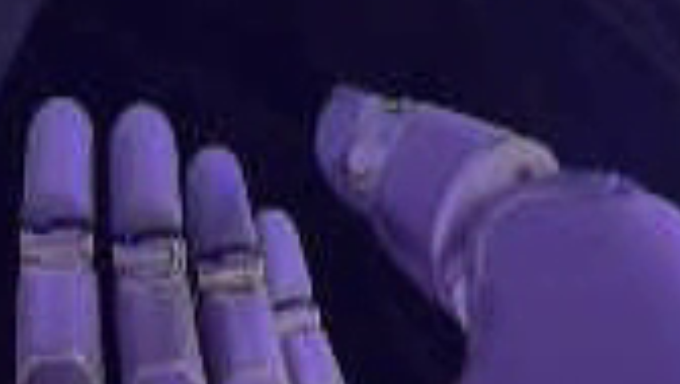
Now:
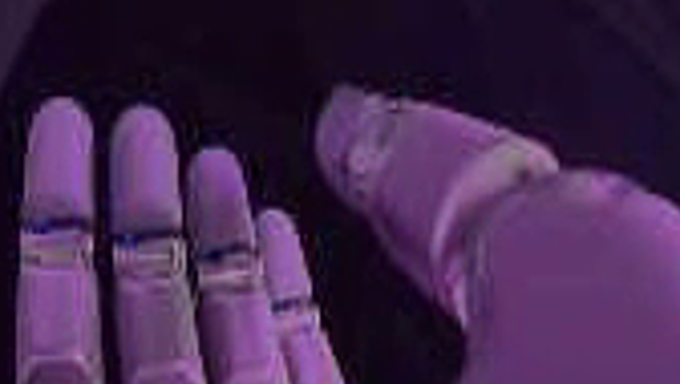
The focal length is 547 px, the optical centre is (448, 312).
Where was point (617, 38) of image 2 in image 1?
[615, 40]
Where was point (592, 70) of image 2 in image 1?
[591, 72]
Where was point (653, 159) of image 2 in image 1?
[651, 161]
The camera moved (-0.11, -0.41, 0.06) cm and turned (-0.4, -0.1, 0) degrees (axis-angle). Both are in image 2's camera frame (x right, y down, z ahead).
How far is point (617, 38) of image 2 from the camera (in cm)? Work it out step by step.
Match in image 1: (615, 40)
Lens distortion: too large to triangulate
Estimated depth ~ 109.2 cm
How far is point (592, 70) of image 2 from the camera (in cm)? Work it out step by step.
Match in image 1: (591, 72)
Lens distortion: too large to triangulate
Estimated depth ~ 103.0 cm
